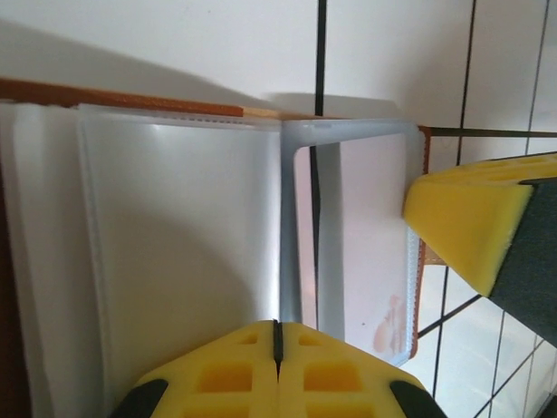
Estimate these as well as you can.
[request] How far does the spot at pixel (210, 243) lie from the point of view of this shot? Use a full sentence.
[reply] Along the camera's viewing axis, the spot at pixel (210, 243) is 7.8 cm out.
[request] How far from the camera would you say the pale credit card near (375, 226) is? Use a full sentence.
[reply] The picture puts the pale credit card near (375, 226) at a depth of 12.0 cm.
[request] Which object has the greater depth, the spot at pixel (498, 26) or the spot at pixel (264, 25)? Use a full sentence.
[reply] Out of the spot at pixel (498, 26) and the spot at pixel (264, 25), the one further from the camera is the spot at pixel (498, 26).
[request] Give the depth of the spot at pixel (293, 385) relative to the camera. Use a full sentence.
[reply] From the lens, the spot at pixel (293, 385) is about 6.2 cm away.
